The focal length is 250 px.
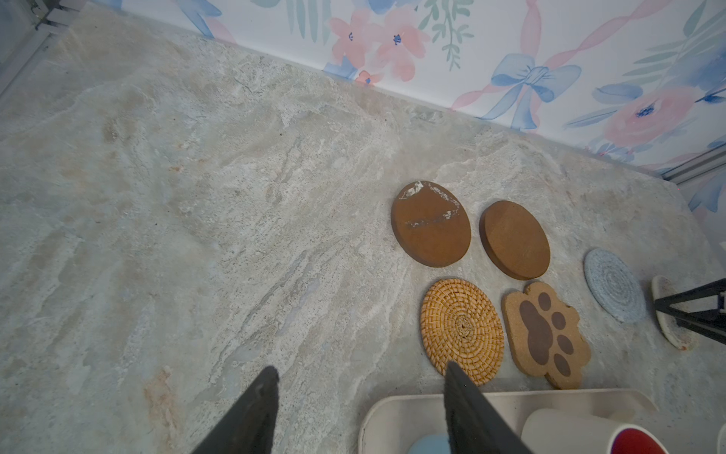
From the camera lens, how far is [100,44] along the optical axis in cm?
29.6

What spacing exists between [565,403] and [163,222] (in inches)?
18.27

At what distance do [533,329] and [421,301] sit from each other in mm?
151

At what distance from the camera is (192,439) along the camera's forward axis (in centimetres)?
19.2

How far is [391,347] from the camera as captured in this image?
0.852 ft

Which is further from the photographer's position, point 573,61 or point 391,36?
point 573,61

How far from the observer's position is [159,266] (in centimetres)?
22.8

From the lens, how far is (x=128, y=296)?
0.701 ft

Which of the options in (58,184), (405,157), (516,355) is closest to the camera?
(58,184)

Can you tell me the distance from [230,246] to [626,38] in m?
0.599

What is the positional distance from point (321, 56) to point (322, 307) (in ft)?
1.155

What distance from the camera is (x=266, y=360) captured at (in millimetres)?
225

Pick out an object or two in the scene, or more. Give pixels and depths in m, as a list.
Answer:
- tray [392,405]: 0.234 m

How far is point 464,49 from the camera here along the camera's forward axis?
0.385 m

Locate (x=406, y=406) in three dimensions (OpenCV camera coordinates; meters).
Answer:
(0.046, 0.151, 0.238)

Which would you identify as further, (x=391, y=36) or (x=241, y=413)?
(x=391, y=36)

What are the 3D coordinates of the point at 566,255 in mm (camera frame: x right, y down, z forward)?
(318, 31, 387)

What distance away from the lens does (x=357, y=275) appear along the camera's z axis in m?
0.276
